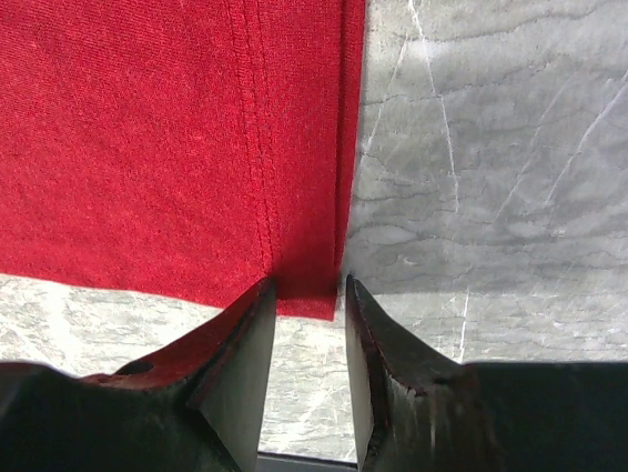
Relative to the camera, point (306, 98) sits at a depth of 11cm.
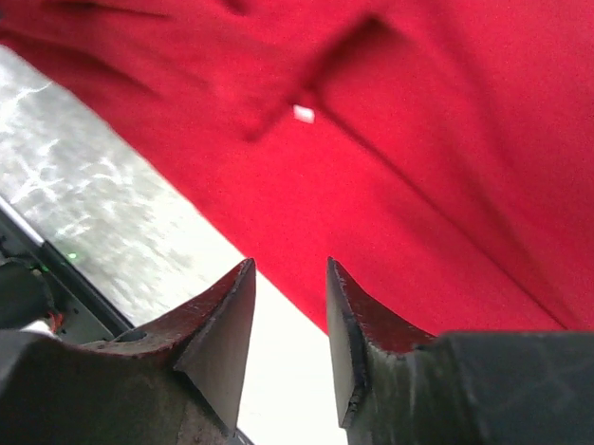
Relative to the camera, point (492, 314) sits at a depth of 22cm.
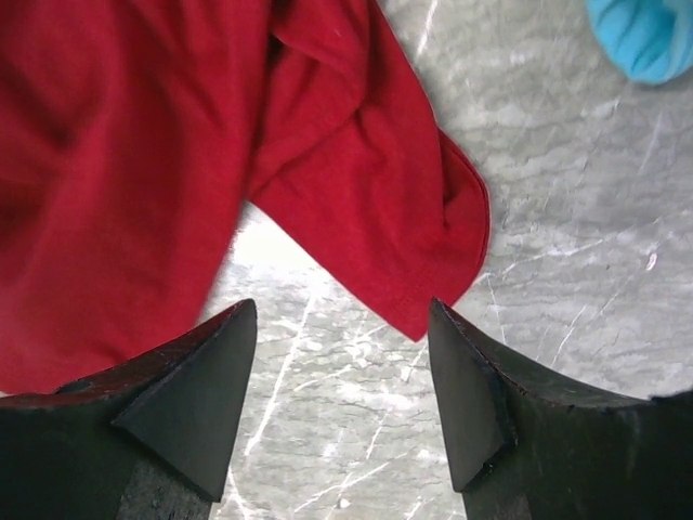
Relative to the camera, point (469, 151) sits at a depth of 22cm.
